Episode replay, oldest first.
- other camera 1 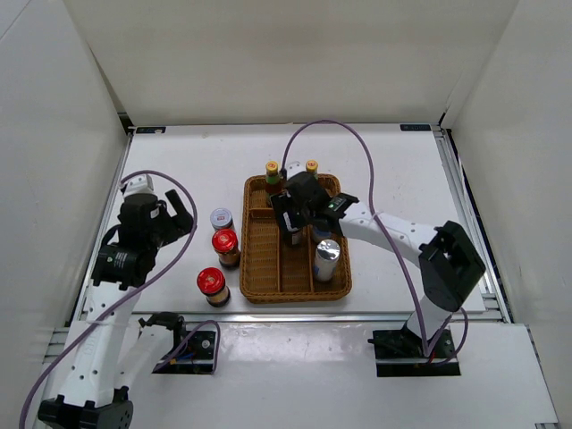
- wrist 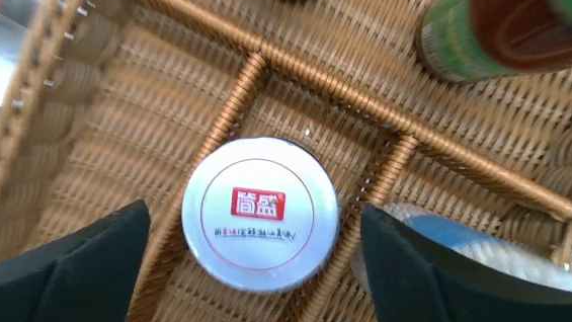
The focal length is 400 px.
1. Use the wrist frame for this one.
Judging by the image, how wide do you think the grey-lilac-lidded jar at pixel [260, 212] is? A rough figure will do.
Approximately 6 centimeters.
